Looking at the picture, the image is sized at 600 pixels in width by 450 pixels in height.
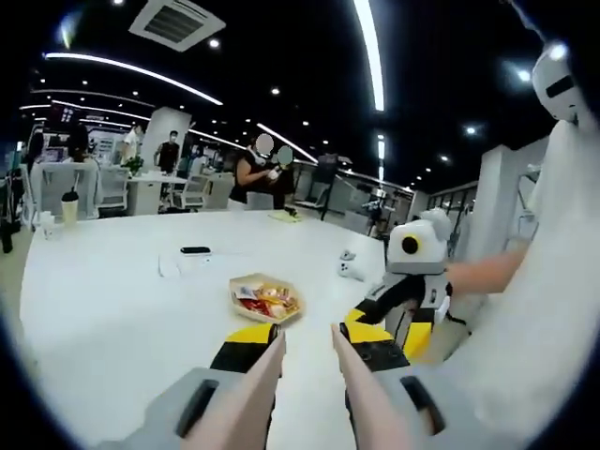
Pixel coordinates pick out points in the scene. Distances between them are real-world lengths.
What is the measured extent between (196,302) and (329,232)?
4.389ft

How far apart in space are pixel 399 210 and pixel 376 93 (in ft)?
13.26

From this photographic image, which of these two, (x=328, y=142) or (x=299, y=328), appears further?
(x=328, y=142)

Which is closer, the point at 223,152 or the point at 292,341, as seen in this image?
the point at 292,341

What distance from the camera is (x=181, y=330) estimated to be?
0.986 ft

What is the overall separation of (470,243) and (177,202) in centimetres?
437.8

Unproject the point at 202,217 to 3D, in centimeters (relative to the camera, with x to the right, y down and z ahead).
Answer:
(-63.0, -8.1, 110.2)

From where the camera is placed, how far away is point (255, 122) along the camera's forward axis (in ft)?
15.98

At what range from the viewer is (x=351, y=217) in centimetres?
526.6

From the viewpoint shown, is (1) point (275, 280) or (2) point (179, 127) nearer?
(1) point (275, 280)

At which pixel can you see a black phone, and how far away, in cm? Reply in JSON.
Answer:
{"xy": [195, 250], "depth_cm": 62.9}

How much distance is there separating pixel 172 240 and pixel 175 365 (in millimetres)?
573

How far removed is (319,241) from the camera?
1.29 m

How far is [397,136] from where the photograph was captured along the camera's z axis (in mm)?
3743

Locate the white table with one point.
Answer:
(112, 309)

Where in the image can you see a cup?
(69,206)

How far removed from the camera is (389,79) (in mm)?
2031

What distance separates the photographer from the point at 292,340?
383 millimetres

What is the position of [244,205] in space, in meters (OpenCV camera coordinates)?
(-0.558, -0.226, 1.762)

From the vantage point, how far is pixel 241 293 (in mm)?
451
